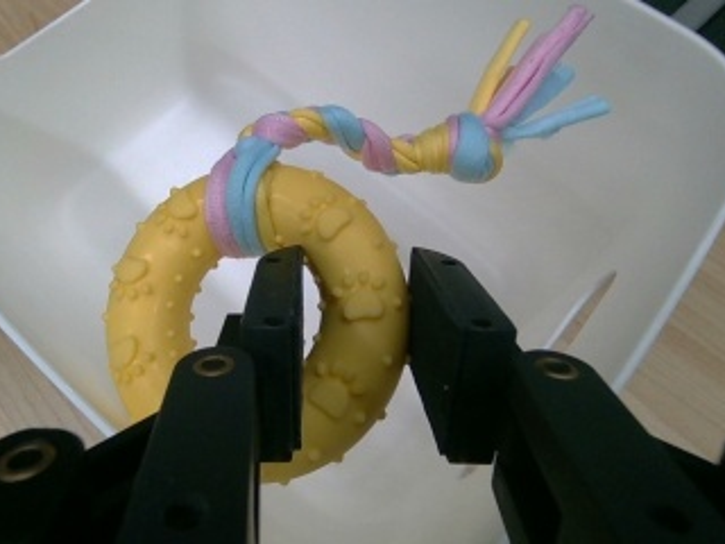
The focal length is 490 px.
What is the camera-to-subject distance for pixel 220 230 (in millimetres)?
103

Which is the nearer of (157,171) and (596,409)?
(596,409)

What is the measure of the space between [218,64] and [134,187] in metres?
0.092

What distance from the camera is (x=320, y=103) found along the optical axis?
0.292 m

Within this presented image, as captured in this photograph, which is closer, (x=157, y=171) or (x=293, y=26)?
(x=293, y=26)

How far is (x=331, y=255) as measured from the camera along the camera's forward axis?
98mm

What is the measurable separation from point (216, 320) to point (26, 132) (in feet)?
0.448

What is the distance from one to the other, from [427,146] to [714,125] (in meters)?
0.088

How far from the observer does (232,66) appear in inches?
11.80

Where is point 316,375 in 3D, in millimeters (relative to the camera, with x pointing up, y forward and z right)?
(-20, 94, -9)

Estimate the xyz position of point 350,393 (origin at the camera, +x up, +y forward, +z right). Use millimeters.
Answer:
(-23, 92, -3)

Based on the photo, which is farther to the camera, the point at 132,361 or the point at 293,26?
the point at 293,26

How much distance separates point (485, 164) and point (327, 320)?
2.02 inches

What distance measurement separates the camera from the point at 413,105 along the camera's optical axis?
0.244 metres

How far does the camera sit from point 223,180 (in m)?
0.103

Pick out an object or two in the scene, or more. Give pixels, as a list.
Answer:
- yellow rubber ring toy (336, 341)

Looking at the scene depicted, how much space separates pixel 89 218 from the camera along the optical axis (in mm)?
268

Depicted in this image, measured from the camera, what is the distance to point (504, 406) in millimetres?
78
